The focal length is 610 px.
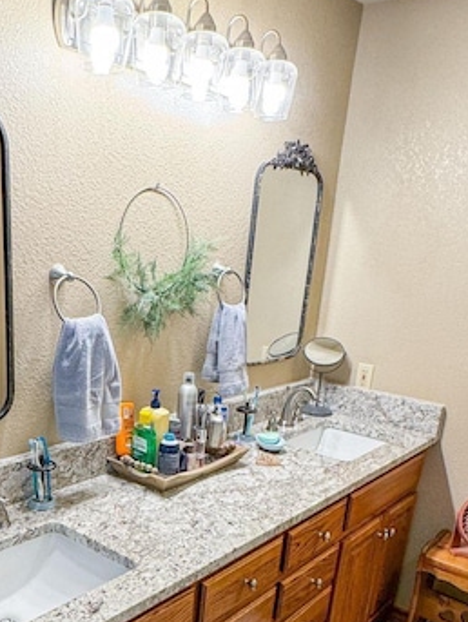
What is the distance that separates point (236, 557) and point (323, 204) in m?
1.65

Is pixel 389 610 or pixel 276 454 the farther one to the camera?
pixel 389 610

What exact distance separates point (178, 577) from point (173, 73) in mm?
1339

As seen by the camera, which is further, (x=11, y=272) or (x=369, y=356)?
(x=369, y=356)

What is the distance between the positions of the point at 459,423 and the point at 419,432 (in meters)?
0.14

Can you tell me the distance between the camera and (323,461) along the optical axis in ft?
6.84

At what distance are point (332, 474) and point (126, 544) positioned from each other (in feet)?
2.74

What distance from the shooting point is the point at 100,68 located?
1.64 metres

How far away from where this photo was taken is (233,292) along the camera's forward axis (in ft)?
7.53

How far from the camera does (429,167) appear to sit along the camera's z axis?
2.56 meters

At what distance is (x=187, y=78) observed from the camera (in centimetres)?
190

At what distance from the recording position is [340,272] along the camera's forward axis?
2.74 metres

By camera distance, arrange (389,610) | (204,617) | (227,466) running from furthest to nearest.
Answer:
(389,610), (227,466), (204,617)

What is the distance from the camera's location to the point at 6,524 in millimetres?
1378

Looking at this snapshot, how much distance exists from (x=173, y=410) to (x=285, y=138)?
1048 millimetres

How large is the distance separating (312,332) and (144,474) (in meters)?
1.26

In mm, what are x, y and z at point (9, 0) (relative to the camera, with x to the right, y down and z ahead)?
(-515, -663, 1517)

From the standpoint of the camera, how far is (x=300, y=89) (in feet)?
8.10

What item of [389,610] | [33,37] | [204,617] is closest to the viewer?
[204,617]

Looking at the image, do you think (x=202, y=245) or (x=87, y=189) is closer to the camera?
(x=87, y=189)

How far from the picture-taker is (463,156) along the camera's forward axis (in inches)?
98.4

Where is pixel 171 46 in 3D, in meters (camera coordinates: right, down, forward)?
(-0.18, -0.64, 1.78)

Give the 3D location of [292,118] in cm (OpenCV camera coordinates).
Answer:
(18, -63, 246)
